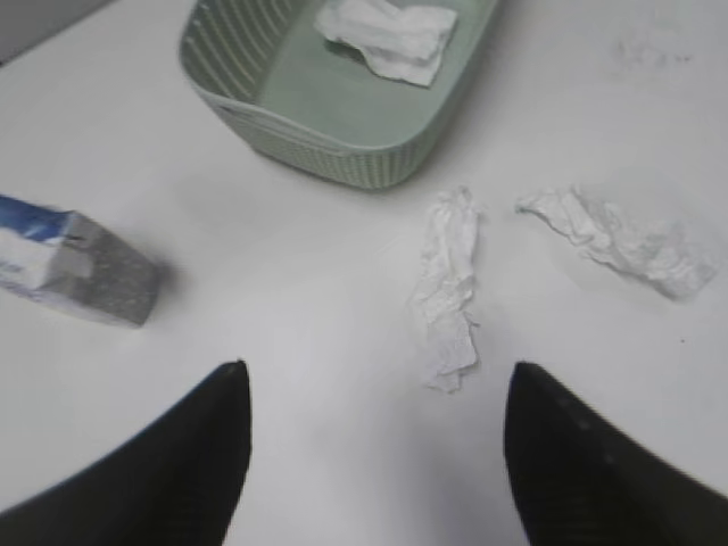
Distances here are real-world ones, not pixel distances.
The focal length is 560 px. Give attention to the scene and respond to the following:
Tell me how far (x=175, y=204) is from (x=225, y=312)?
80mm

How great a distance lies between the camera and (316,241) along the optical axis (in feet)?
1.135

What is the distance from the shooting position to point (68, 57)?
394 millimetres

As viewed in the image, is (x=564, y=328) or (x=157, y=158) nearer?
(x=564, y=328)

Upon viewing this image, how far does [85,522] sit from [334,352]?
26.3 centimetres

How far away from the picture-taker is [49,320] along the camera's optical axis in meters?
0.338

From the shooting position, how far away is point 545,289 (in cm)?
33.3

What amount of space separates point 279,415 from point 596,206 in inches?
8.92

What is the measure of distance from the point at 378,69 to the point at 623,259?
0.636 ft

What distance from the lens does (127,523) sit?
0.065 meters

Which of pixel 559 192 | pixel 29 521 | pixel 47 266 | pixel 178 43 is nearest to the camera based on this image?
pixel 29 521

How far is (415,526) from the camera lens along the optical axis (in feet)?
0.976

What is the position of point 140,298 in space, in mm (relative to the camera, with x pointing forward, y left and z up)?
(336, 136, -25)

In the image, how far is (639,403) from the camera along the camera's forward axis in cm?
31.2

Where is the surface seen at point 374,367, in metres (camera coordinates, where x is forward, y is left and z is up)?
(0.322, -0.004, -0.064)

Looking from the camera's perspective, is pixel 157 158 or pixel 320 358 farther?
pixel 157 158

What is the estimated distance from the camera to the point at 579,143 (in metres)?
0.360

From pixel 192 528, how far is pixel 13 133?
0.379 meters

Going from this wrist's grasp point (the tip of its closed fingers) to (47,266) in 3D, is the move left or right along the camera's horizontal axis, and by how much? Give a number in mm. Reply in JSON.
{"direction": "left", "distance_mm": 144}

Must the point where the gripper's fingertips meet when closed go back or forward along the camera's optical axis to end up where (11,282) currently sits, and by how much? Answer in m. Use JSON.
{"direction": "forward", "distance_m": 0.122}

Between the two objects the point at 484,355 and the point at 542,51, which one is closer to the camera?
the point at 484,355

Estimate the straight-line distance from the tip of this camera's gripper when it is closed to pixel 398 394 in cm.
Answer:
20.3

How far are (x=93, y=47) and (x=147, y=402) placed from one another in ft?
0.823

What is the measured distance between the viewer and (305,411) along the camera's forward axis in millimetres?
317

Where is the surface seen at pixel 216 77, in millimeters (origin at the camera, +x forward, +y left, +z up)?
(330, 89, 105)

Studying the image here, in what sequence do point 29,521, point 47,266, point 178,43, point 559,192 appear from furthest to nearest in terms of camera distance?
point 559,192 > point 178,43 > point 47,266 > point 29,521

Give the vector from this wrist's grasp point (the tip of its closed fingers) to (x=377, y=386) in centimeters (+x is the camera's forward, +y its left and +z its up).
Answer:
(19.9, -0.3, -4.2)
